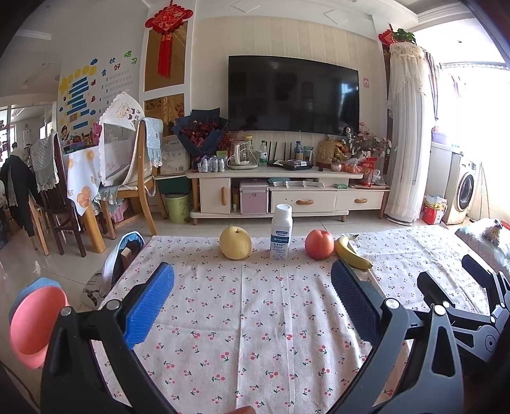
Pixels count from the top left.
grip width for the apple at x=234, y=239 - 8 cm
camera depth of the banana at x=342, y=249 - 46 cm
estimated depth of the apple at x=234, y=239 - 45 cm
